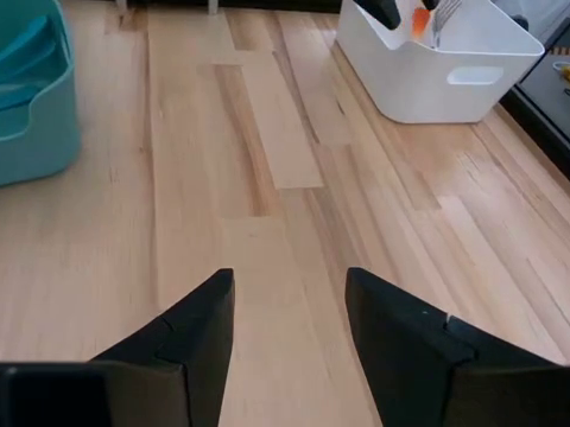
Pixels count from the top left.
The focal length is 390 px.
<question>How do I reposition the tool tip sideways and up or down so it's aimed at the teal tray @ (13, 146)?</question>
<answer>163 mm left; 13 mm up</answer>
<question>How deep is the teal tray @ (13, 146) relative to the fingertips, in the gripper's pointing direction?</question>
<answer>140 mm</answer>
